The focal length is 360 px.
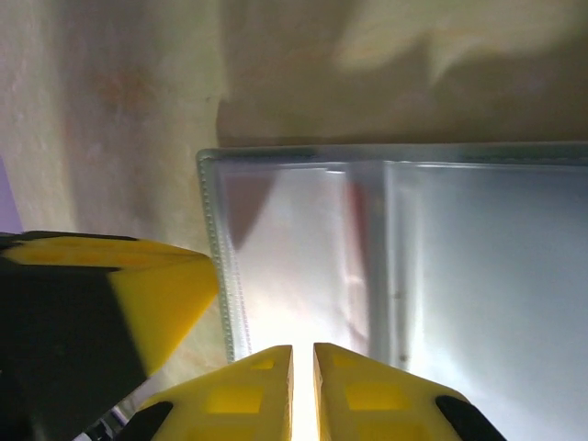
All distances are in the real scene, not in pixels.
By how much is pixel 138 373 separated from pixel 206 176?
8.0cm

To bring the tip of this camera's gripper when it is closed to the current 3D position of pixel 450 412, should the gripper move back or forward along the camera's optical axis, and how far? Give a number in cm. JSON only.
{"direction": "back", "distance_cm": 3.5}

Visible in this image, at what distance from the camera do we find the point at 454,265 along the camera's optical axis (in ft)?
0.277

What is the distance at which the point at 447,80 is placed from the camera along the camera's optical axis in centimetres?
8.2

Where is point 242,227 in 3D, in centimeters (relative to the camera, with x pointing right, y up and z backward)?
(-2.1, -0.2, -14.0)

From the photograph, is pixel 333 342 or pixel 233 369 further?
pixel 333 342

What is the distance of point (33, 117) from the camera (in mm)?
298

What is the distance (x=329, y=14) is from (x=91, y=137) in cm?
19.3

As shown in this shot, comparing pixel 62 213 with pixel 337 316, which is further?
pixel 62 213

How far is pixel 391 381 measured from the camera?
70 millimetres

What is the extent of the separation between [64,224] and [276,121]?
0.288 meters

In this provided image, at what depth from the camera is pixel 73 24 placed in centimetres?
20.3

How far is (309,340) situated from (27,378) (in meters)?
0.083

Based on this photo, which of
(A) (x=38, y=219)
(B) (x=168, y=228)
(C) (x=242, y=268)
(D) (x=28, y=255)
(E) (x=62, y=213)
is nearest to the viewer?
(D) (x=28, y=255)

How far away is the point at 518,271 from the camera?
7.5 cm

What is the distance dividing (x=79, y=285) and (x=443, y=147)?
10.2 centimetres

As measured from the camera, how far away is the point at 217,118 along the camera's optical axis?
14.0 cm

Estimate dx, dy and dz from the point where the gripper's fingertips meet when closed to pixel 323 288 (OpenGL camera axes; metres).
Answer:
(0.007, 0.014, -0.026)

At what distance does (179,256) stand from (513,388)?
106 mm

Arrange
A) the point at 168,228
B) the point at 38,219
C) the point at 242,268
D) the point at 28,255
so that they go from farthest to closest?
the point at 38,219 > the point at 168,228 > the point at 242,268 > the point at 28,255

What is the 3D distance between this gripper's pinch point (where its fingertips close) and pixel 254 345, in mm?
70

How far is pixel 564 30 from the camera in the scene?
2.62 inches

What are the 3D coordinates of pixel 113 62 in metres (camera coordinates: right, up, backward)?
(-0.095, 0.082, -0.183)

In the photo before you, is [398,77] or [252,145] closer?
[398,77]

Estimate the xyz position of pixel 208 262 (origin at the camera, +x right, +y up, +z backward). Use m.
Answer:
(-0.032, -0.015, -0.130)

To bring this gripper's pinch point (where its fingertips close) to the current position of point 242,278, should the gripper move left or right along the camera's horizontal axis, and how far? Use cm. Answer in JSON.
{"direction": "left", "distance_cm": 2.4}

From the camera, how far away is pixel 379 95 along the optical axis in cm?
9.4
